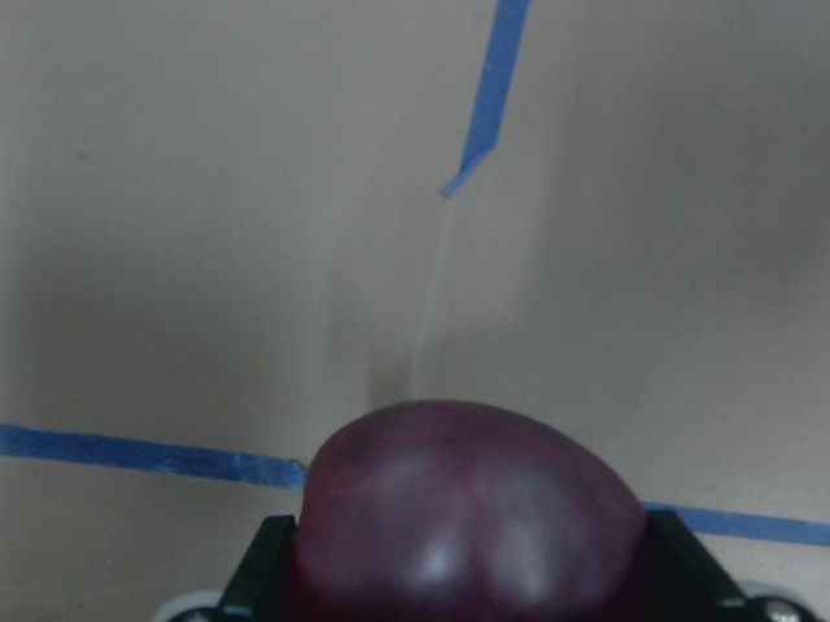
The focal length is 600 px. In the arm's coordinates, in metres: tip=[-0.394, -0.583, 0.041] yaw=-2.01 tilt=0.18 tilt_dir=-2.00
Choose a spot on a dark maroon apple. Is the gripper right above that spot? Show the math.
Dark maroon apple: at (450, 511)
Spot straight below the gripper: (465, 528)
Offset right in the picture ≈ -0.007 m
Offset up in the picture ≈ 0.013 m
Picture right, in the arm's axes = (cos(yaw), sin(yaw)) = (cos(-2.01), sin(-2.01)) = (-0.425, -0.905)
Picture up, in the arm's axes = (-sin(yaw), cos(yaw)) = (0.905, -0.425)
Move = offset right * picture right + offset up * picture up = -0.007 * (-0.425, -0.905) + 0.013 * (0.905, -0.425) = (0.015, 0.001) m
Target = tip + move = (-0.394, -0.583) + (0.015, 0.001) = (-0.379, -0.582) m
Distance to move = sqrt(0.015^2 + 0.001^2) = 0.015 m
Lined up (within 0.02 m)? 0.015 < 0.02, so yes
